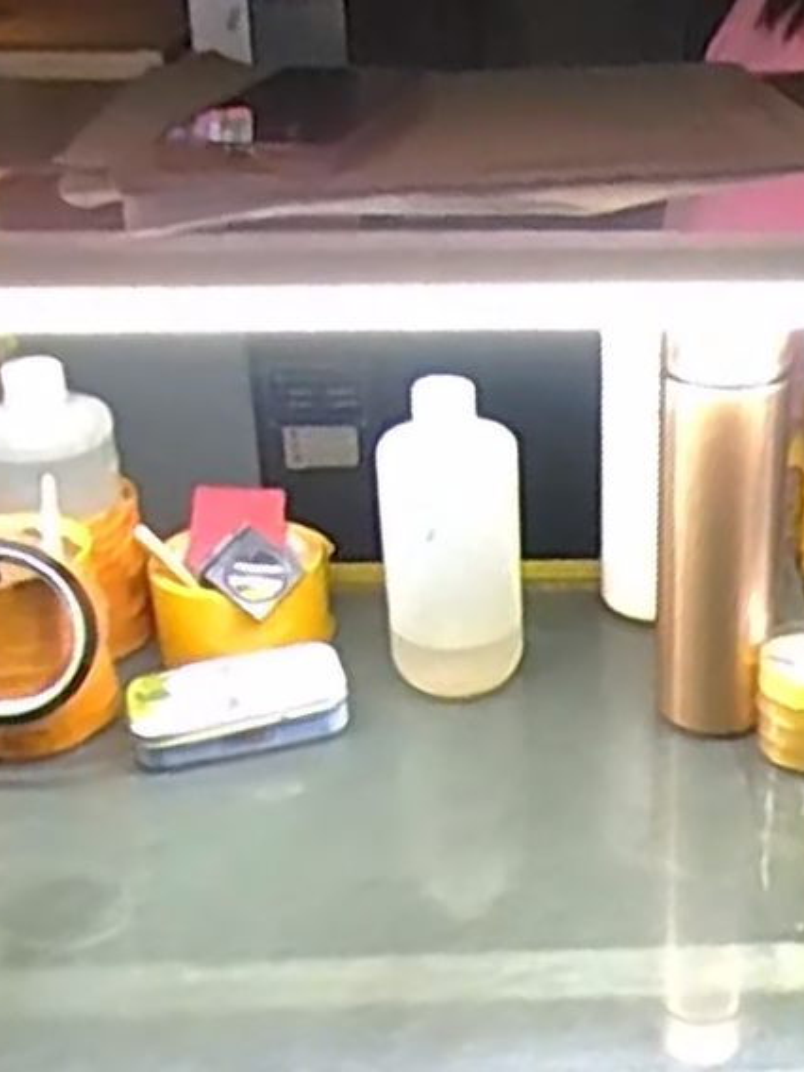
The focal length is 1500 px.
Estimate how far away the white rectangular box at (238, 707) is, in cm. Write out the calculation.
Endpoints: (128, 729), (349, 685)
Physical size ≈ 11.9 cm
Size in the image = √((349 - 128)² + (729 - 685)²) = 225 px
Depth = focal length · physical size / size in the image = 1500 · 11.9 / 225 = 79.3 cm
